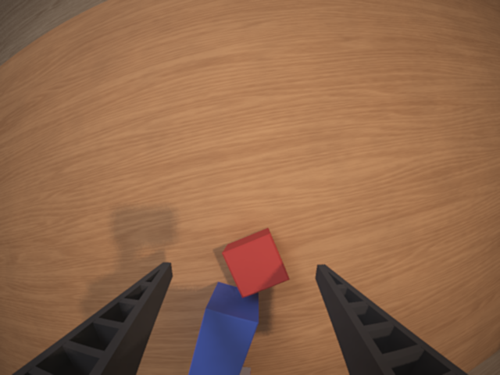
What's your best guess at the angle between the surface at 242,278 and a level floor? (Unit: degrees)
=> ~0°
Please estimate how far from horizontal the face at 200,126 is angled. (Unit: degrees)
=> ~0°
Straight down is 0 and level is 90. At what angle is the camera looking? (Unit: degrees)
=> ~3°
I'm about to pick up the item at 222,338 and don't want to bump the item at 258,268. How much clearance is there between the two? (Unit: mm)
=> ~6 millimetres
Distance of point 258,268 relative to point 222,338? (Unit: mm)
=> ~54 millimetres
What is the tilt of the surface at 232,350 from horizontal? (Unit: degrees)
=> ~0°
